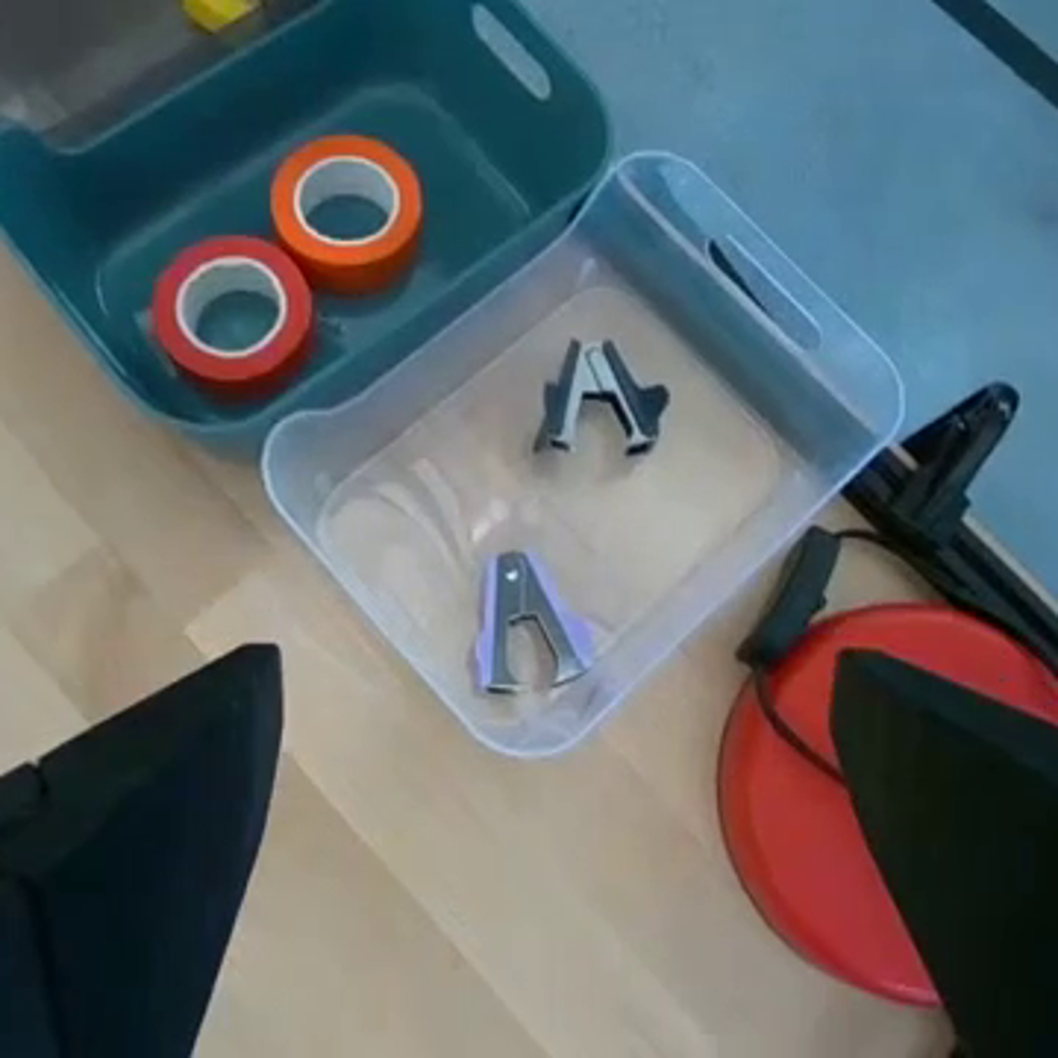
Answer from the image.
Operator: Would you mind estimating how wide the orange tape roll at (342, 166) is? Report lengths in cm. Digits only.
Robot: 5.9
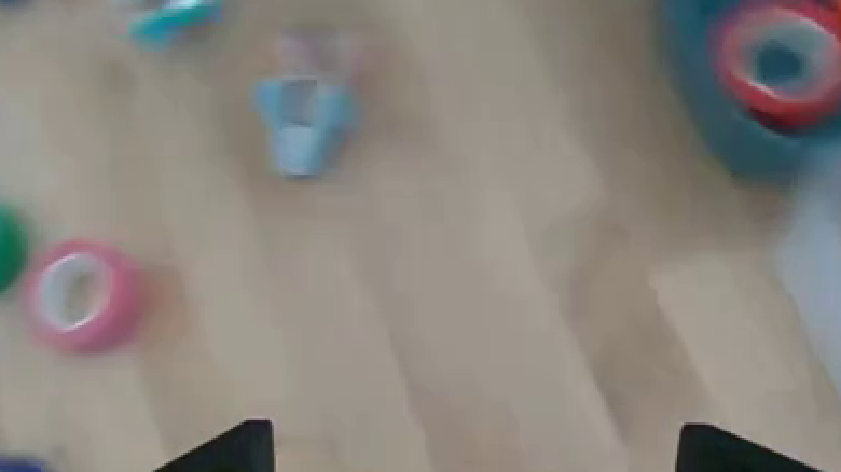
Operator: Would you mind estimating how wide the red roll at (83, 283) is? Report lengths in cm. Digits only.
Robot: 6.3
